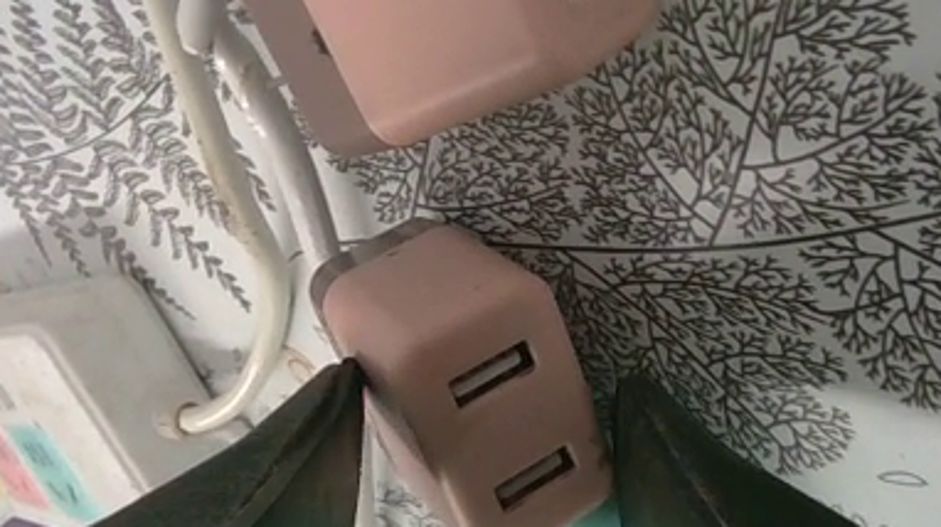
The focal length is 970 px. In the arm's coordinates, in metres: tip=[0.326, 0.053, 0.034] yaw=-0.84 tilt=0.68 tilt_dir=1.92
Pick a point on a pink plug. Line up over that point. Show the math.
Pink plug: pixel (474, 405)
Where the gripper would land: (488, 391)
Offset right in the image ≈ 0.005 m
Offset up in the image ≈ 0.007 m
Image right, in the arm's axes = (cos(yaw), sin(yaw)) = (cos(-0.84), sin(-0.84)) = (0.667, -0.745)
Image up, in the arm's axes = (-sin(yaw), cos(yaw)) = (0.745, 0.667)
Move = offset right × image right + offset up × image up = 0.005 × (0.667, -0.745) + 0.007 × (0.745, 0.667) = (0.009, 0.001) m
Goal = tip + move = (0.326, 0.053) + (0.009, 0.001) = (0.335, 0.054) m
Length of the move = √(0.009² + 0.001²) = 0.009 m
Lined up already (within 0.02 m)? 0.009 < 0.02, so yes
